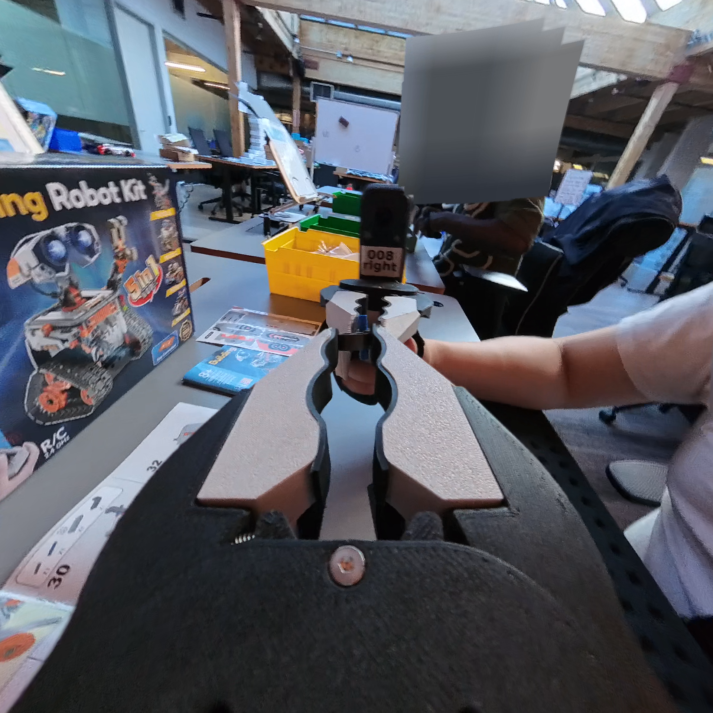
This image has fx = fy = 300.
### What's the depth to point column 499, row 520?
Approx. 2.4 inches

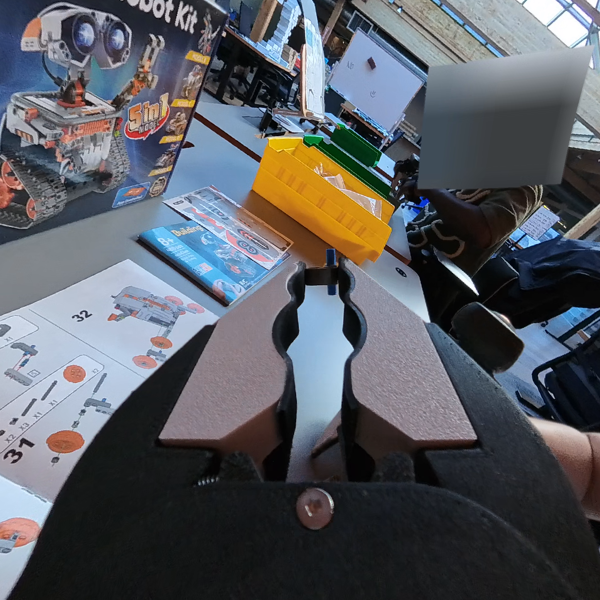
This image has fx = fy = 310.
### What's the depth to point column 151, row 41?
Approx. 10.2 inches

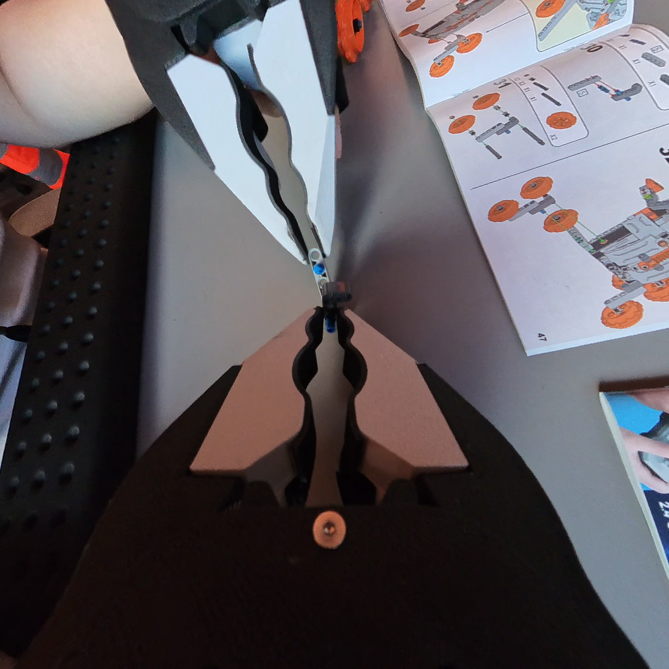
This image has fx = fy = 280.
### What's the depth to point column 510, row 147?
Approx. 6.6 inches

